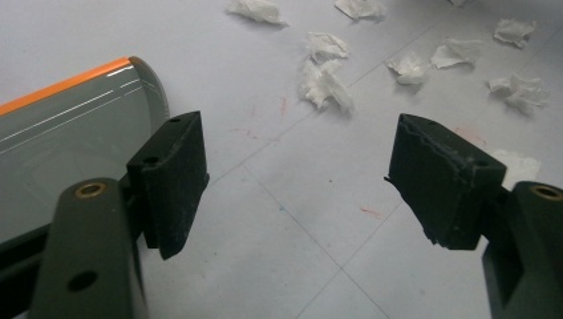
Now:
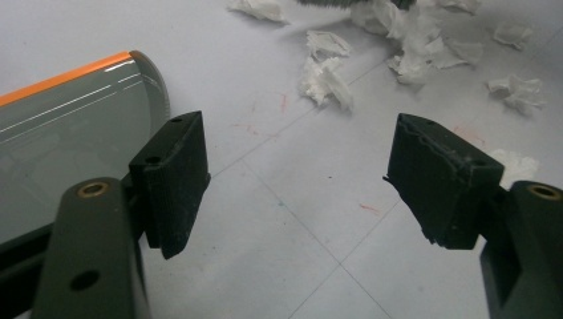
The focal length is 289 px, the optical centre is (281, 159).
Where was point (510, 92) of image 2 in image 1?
[511, 91]
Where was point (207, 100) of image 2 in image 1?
[207, 104]
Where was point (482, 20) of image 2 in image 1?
[482, 18]
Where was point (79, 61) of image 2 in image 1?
[78, 68]
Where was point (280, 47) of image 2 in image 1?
[279, 49]
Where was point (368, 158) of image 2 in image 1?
[368, 161]
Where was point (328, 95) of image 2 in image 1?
[328, 97]
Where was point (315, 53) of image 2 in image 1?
[314, 56]
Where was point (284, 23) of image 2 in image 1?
[283, 25]
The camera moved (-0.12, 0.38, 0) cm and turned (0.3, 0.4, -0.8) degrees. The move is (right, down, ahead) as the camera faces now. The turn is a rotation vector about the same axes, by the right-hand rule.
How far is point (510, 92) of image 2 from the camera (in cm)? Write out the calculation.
In image 1: (511, 91)
Lens distortion: small
Corrected for the turn = (511, 91) rotated by (-0.3, -0.4, 0.8) degrees = (508, 96)
Parallax in y = 96 - 92 = 4 px, too small to triangulate
Depth by eye ≈ 24.7 cm
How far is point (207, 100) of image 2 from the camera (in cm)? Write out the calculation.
In image 1: (207, 104)
Lens distortion: small
Corrected for the turn = (207, 104) rotated by (-0.3, -0.4, 0.8) degrees = (206, 104)
Parallax in y = 104 - 100 = 4 px, too small to triangulate
Depth by eye ≈ 22.2 cm
